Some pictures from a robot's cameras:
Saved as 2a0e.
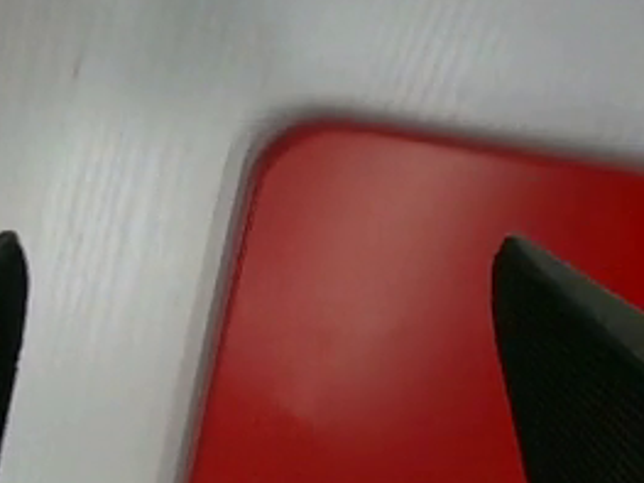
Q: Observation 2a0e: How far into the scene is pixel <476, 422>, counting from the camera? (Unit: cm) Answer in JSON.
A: {"result_cm": 31.2}
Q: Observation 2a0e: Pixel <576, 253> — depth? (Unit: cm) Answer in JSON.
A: {"result_cm": 29.8}
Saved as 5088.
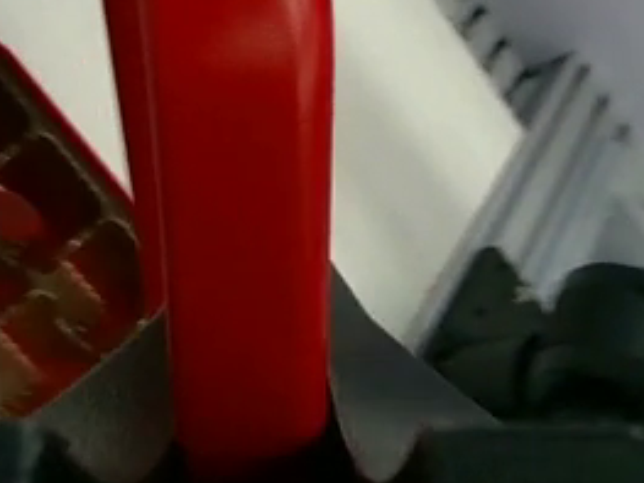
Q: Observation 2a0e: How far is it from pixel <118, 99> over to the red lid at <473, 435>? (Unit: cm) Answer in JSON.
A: {"result_cm": 15.6}
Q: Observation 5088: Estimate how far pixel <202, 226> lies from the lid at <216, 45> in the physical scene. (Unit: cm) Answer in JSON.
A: {"result_cm": 1.3}
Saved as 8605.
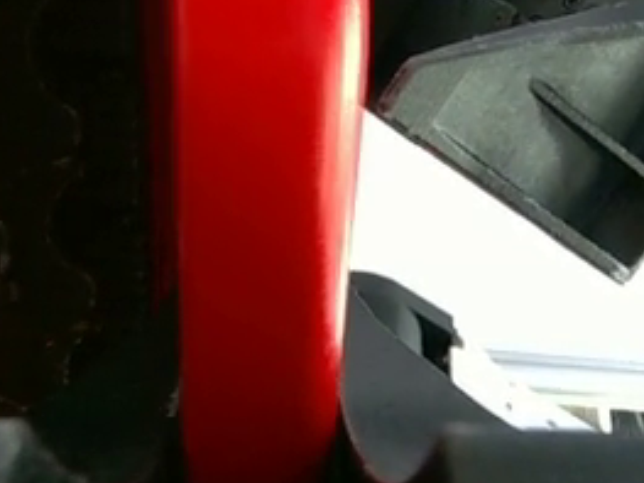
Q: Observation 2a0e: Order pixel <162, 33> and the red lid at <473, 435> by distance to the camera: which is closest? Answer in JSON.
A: {"result": "pixel <162, 33>"}
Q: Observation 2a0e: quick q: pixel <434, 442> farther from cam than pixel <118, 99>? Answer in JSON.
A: {"result": true}
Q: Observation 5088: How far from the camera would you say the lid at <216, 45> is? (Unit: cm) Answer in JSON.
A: {"result_cm": 6.1}
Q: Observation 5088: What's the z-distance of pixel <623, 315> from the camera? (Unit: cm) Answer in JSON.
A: {"result_cm": 45.5}
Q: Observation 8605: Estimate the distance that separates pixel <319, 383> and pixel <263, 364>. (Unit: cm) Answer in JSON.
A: {"result_cm": 0.5}
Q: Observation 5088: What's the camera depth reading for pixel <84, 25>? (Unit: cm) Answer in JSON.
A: {"result_cm": 44.4}
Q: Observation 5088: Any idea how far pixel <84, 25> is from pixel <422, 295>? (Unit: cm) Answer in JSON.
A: {"result_cm": 25.0}
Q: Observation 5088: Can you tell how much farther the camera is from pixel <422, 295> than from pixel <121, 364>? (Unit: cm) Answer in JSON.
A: {"result_cm": 47.5}
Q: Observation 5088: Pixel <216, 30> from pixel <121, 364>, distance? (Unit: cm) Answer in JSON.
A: {"result_cm": 4.4}
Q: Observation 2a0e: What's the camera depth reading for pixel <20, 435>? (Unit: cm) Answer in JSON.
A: {"result_cm": 27.1}
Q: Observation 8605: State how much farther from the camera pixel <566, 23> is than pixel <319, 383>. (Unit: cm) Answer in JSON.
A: {"result_cm": 12.7}
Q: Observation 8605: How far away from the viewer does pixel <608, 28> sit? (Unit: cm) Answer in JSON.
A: {"result_cm": 20.7}
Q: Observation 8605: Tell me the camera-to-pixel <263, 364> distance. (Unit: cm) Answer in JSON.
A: {"result_cm": 7.6}
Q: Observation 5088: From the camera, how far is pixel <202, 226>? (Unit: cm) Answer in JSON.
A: {"result_cm": 6.7}
